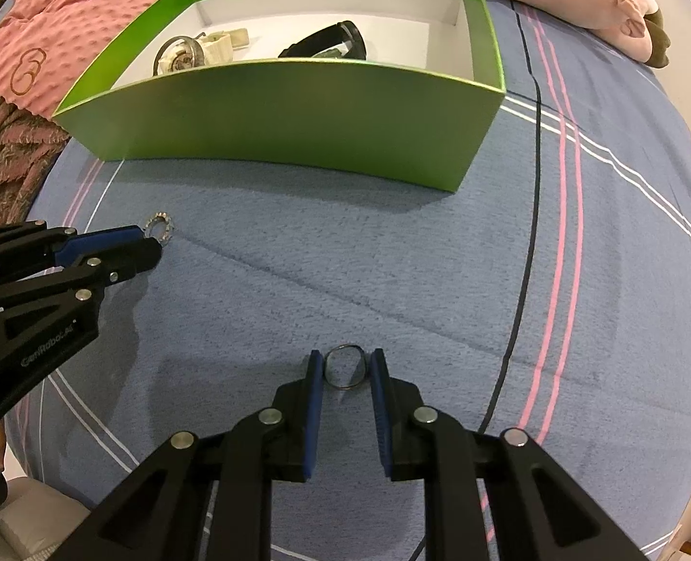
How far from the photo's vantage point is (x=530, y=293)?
132 millimetres

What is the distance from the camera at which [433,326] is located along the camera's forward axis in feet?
0.434

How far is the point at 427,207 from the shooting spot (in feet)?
0.480

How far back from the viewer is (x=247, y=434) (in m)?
0.068

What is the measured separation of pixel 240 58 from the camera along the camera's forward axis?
0.621ft

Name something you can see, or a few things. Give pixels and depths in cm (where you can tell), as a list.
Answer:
- plain dark ring (344, 366)
- blue striped bedspread (451, 269): 13.8 cm

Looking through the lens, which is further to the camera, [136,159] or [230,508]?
[136,159]

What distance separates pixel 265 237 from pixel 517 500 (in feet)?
0.485

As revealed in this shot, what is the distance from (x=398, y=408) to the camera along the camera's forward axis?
0.265 ft

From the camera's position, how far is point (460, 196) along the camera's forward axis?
147 millimetres

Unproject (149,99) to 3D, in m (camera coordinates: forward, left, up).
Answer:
(0.106, 0.100, 0.092)

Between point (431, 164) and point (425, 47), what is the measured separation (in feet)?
0.471

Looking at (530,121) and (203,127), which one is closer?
(203,127)

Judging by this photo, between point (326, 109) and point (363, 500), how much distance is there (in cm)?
17.6

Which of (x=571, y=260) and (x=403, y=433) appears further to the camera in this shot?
(x=571, y=260)

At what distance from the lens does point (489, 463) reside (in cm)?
6.1

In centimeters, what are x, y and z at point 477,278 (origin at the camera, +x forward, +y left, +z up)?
(13.6, -6.4, 0.1)

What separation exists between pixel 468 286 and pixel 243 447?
11.8 centimetres
